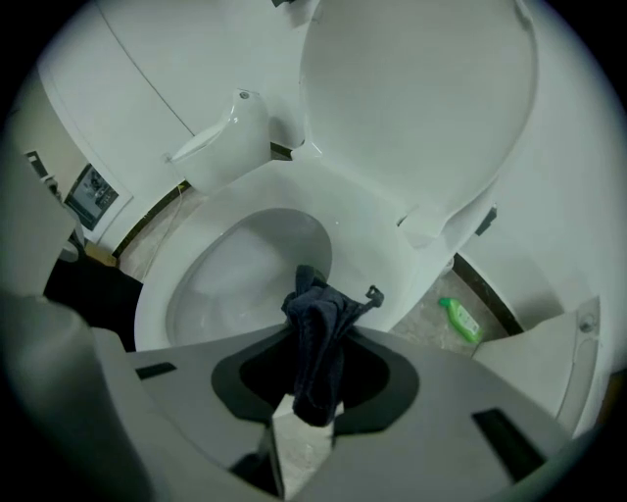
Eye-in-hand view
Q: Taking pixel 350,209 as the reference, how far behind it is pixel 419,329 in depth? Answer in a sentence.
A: The range offset of pixel 419,329 beyond pixel 350,209 is 0.242 meters.
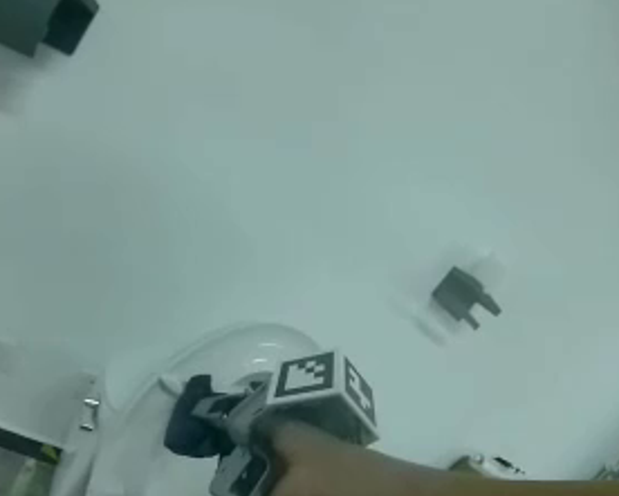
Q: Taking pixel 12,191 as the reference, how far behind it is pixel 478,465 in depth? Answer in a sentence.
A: The range offset of pixel 478,465 beyond pixel 12,191 is 0.762 meters.
